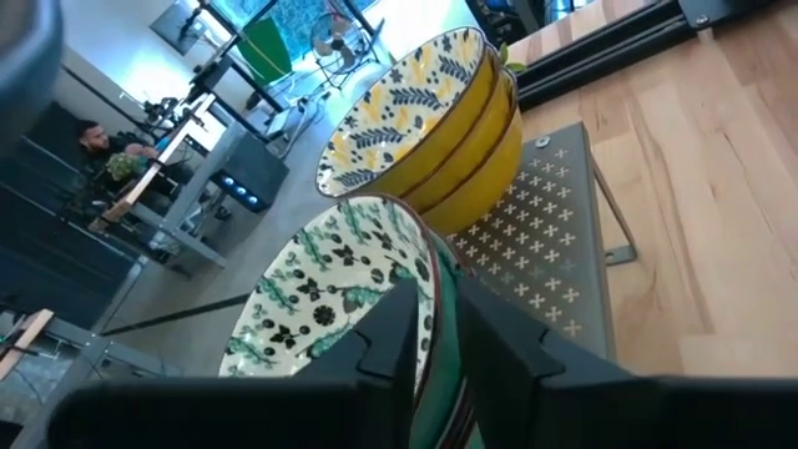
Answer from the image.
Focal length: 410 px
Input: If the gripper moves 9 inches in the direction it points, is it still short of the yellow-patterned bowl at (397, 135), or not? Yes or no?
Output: no
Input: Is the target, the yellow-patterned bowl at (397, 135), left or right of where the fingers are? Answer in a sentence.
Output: Measured against the claw, the yellow-patterned bowl at (397, 135) lies left.
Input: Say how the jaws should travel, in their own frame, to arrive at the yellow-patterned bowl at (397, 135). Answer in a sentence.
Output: In the tool frame, the offset from the fingertips to the yellow-patterned bowl at (397, 135) is 0.5 inches to the left, 0.9 inches up and 6.9 inches forward.
